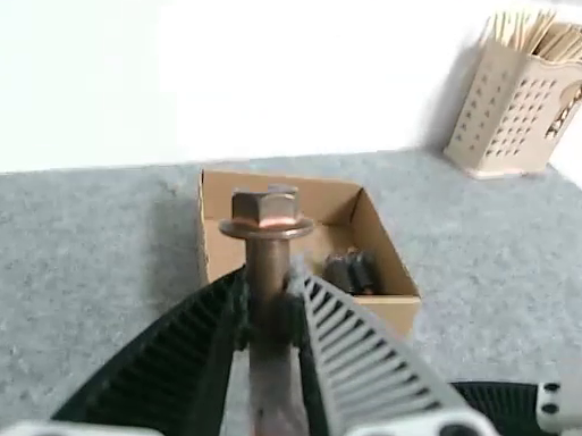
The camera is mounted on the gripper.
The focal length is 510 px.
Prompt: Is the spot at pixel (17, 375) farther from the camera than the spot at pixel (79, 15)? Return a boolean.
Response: false

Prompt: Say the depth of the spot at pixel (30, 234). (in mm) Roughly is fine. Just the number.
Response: 417

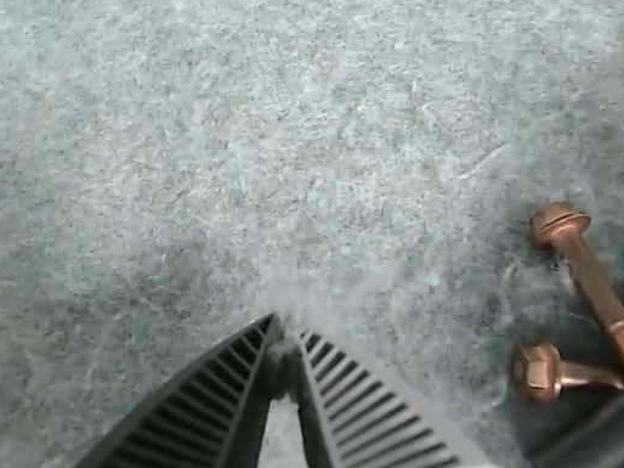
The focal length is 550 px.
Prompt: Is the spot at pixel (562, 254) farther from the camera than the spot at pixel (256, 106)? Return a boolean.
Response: false

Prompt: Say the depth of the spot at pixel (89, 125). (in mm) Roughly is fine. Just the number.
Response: 226

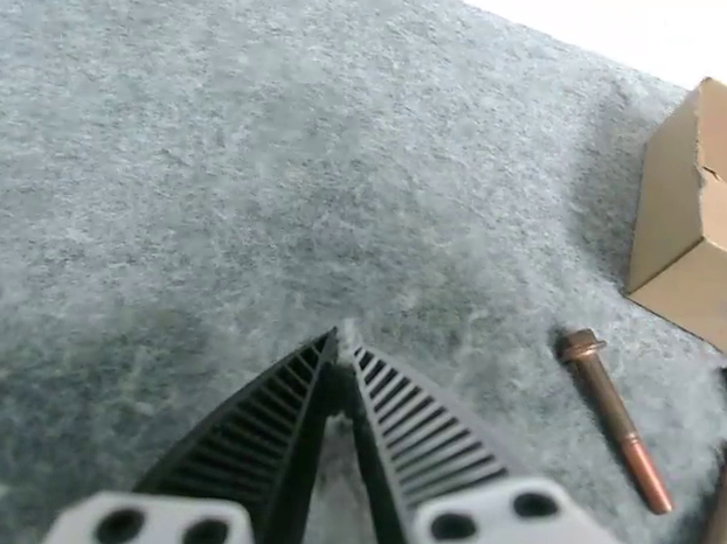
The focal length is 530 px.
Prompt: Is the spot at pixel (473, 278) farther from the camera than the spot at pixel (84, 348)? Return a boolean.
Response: true

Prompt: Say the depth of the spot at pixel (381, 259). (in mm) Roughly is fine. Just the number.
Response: 232

